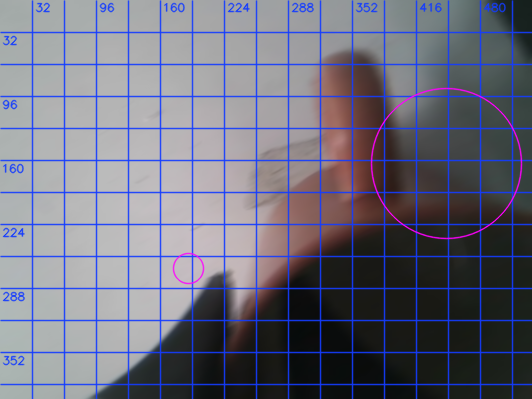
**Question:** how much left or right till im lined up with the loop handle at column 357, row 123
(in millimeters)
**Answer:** 19 right

